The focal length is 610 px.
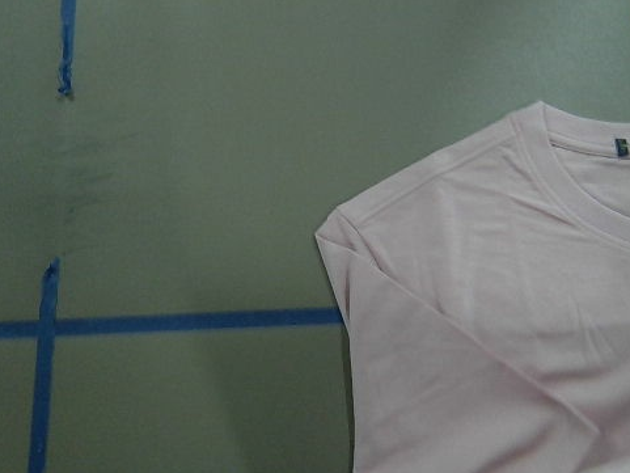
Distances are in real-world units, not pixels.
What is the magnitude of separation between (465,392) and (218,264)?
0.17m

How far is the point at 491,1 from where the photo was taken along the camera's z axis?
42.5 centimetres

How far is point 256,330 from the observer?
0.38 metres

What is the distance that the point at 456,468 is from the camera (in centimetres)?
35.7

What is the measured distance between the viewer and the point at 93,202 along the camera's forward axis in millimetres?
400

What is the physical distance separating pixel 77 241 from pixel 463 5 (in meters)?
0.30

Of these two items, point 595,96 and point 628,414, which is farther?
point 595,96

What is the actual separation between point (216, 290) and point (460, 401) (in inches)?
6.47

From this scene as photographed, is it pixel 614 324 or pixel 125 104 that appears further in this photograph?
pixel 125 104

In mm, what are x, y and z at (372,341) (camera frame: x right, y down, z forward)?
(36, 65, 375)

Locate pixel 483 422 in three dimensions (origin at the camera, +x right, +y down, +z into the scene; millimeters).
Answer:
(102, 112, 363)

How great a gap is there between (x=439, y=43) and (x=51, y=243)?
28.9 centimetres

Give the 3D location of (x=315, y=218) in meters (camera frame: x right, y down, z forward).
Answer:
(0.000, -0.012, 0.394)

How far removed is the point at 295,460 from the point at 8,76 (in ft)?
1.03

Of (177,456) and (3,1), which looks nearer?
(177,456)

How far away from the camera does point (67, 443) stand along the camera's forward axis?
36.7 cm

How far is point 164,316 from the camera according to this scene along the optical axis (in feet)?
1.25

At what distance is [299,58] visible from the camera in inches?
16.49

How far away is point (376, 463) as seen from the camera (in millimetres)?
358

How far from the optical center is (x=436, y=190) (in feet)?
1.29

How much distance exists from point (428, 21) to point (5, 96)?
29.2 centimetres
